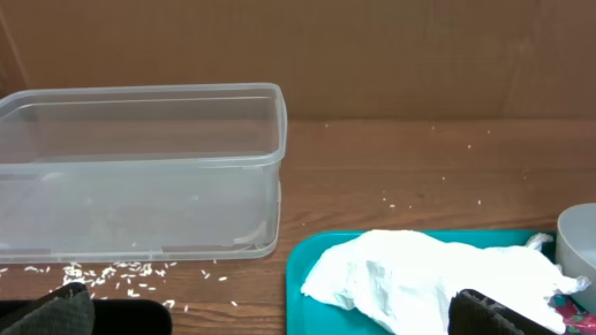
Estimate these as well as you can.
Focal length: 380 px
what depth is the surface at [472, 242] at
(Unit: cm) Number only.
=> 34.6
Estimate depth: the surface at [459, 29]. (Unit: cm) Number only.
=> 54.9
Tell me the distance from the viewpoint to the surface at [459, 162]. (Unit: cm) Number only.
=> 49.2
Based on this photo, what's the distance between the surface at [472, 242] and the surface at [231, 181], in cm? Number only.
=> 22.3
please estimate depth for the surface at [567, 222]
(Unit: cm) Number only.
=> 32.3
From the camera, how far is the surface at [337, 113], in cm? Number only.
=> 61.6
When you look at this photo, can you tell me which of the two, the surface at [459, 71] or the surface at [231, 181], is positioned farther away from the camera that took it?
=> surface at [459, 71]
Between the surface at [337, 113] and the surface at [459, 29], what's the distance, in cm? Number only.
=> 21.1
